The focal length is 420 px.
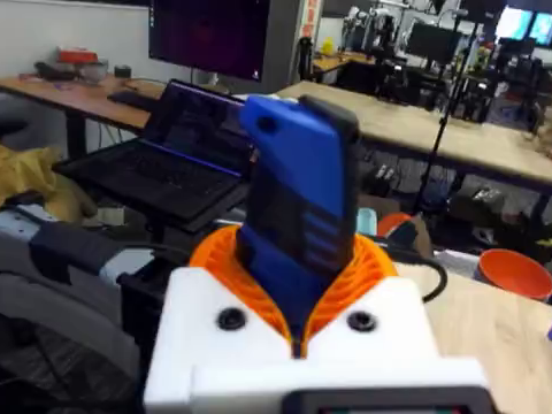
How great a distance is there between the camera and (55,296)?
415mm

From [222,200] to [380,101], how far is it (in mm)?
1656

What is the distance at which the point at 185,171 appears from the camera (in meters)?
0.925

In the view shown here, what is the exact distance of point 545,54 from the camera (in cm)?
413.1

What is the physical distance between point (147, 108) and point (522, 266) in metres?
1.256

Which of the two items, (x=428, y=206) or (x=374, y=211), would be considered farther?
(x=428, y=206)

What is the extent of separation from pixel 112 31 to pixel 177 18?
17.94 inches

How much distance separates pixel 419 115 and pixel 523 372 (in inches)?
67.52

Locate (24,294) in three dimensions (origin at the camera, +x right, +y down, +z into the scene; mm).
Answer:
(-250, 88, 427)

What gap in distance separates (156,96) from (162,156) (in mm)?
761

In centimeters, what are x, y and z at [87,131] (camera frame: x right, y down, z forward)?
(-90.8, -36.5, 205.2)

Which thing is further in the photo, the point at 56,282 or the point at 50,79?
the point at 50,79

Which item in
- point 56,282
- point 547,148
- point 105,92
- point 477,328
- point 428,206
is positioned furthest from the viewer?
point 428,206

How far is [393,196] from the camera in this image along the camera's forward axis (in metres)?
2.373

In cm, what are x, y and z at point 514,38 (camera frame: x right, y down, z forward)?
(239.9, -169.7, 413.4)

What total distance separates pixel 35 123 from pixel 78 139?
7.99 inches

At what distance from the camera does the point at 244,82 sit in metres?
2.056

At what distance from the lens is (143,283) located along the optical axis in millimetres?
364

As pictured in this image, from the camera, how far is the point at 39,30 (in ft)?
5.394

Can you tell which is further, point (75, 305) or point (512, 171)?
point (512, 171)

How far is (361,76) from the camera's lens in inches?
121.83

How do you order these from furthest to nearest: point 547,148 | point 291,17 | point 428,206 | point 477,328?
point 291,17, point 428,206, point 547,148, point 477,328

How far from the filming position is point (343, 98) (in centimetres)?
218.3
